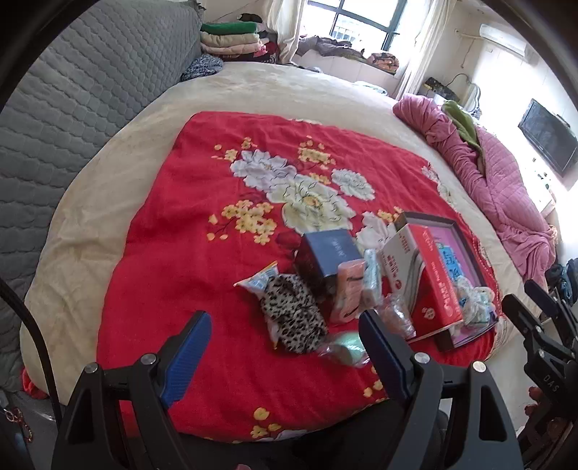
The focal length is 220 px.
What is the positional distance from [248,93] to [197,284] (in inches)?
32.99

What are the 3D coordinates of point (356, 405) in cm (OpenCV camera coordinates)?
(9.7, 21.4, 24.6)

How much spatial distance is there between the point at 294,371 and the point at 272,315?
0.08 meters

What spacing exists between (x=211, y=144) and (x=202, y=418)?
532 mm

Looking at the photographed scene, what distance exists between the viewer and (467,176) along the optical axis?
2.314 ft

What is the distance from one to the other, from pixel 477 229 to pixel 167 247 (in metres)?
0.89

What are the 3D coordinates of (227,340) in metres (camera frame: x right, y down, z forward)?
(-0.075, 0.110, 0.256)

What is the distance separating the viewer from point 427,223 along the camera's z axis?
1.515ft

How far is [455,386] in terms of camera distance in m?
0.06

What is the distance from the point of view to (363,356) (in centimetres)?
24.1

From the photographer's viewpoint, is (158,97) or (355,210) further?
(158,97)

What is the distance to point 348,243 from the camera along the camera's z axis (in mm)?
313

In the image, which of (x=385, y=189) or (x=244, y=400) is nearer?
(x=244, y=400)

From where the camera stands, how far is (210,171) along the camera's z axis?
16.35 inches

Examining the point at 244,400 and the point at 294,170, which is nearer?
the point at 244,400

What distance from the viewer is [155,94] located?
64.3 cm

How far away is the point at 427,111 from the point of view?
818mm

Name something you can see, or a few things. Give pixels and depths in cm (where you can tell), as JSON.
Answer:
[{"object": "grey padded headboard", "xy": [72, 109]}, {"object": "red floral blanket", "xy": [202, 217], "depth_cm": 34.1}, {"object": "dark blue box", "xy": [327, 253], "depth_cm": 29.4}, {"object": "leopard-print soft pouch", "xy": [294, 318], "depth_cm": 25.0}]
